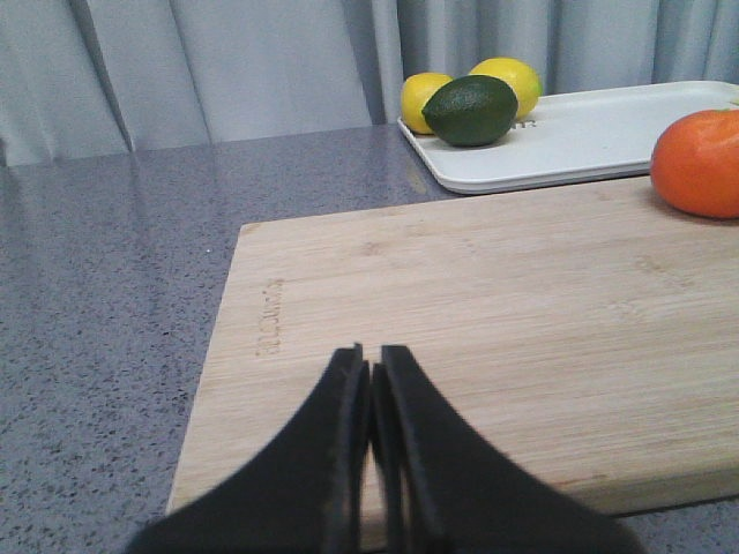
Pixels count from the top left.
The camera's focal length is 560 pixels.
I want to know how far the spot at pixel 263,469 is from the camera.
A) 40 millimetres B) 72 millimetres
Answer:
B
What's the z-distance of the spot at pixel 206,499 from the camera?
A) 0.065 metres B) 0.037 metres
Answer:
A
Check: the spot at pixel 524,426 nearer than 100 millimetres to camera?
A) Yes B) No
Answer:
B
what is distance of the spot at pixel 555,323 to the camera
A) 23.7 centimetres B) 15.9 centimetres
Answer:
A
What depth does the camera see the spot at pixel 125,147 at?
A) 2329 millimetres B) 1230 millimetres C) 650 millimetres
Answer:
C
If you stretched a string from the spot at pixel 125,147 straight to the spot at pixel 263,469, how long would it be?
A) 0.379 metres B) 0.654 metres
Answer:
B
